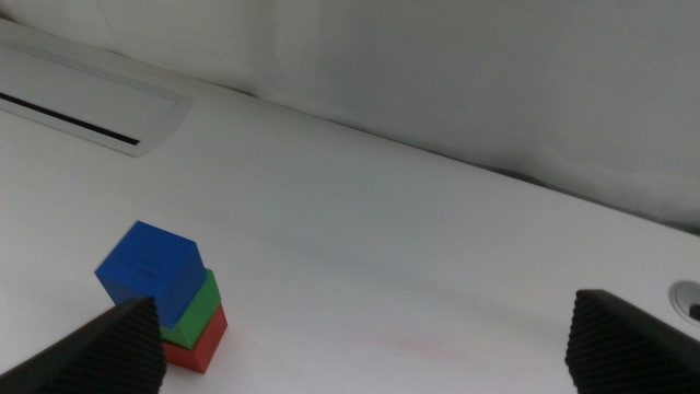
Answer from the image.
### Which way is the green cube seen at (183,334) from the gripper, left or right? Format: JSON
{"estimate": "left"}

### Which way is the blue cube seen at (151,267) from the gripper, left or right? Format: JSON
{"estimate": "left"}

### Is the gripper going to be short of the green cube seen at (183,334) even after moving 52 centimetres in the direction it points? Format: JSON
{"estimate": false}

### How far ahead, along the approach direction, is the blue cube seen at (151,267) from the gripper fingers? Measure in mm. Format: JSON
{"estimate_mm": 201}

